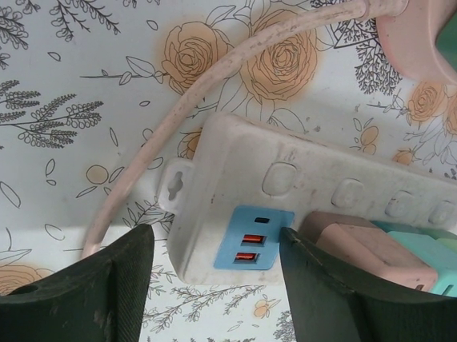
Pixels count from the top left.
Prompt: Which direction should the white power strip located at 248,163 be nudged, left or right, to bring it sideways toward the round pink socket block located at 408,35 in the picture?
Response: right

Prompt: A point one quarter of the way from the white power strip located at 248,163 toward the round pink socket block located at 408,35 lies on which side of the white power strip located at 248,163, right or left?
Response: right

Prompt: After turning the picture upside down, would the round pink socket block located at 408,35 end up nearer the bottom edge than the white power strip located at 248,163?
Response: yes

